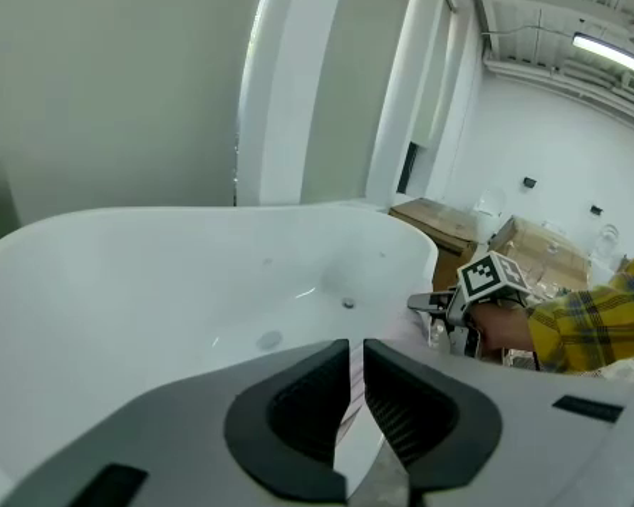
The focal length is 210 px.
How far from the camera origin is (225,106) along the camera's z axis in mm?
690

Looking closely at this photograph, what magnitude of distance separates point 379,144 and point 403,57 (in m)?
0.645

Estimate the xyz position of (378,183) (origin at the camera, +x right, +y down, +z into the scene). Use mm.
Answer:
(436, -516, 1461)

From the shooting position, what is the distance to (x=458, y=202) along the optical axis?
2.784 meters

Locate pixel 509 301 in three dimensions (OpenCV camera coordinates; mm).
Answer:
(278, 78, 237)

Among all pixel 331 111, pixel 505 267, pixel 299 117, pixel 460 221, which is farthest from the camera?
pixel 460 221

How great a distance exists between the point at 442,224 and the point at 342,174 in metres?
0.682

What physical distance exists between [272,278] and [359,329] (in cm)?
43.8

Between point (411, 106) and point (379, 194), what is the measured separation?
2.168 feet

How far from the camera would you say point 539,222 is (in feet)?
6.608

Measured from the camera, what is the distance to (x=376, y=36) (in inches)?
34.01

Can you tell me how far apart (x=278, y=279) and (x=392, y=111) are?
129.6 centimetres

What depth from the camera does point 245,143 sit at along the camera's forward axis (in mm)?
778

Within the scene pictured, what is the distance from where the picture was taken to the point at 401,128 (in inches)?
48.17

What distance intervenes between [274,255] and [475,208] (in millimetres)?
2838

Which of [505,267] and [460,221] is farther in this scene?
[460,221]

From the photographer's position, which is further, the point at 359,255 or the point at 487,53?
the point at 487,53

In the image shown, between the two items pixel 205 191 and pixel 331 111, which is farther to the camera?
pixel 331 111

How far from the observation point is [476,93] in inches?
75.46

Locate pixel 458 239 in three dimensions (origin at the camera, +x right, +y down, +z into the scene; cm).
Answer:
(65.3, -5.6, 86.1)

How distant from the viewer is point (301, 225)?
0.920 meters

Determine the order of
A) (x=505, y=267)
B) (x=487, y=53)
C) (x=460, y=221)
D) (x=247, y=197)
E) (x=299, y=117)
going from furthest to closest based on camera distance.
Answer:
(x=487, y=53) > (x=460, y=221) > (x=247, y=197) > (x=299, y=117) > (x=505, y=267)

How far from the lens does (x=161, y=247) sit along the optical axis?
1.827 feet
